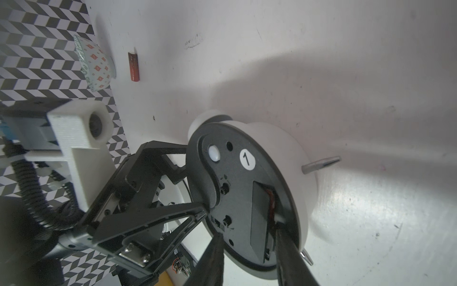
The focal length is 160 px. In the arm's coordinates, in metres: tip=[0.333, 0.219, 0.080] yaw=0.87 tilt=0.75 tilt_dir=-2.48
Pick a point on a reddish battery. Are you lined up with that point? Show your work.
Reddish battery: pixel (272, 201)
Going straight down, the gripper lands at: (255, 225)
Offset right in the image ~ 0.010 m
Offset up in the image ~ 0.022 m
Image right, in the arm's axes = (cos(yaw), sin(yaw)) = (cos(0.87), sin(0.87)) = (0.645, 0.764)
Image up, in the arm's axes = (-sin(yaw), cos(yaw)) = (-0.764, 0.645)
Move = offset right * image right + offset up * image up = 0.010 * (0.645, 0.764) + 0.022 * (-0.764, 0.645) = (-0.010, 0.022) m
Target = tip + move = (0.333, 0.219) + (-0.010, 0.022) = (0.323, 0.241) m
Distance to move = sqrt((-0.010)**2 + 0.022**2) = 0.024 m
Lined up (within 0.02 m)? 0.024 >= 0.02, so no
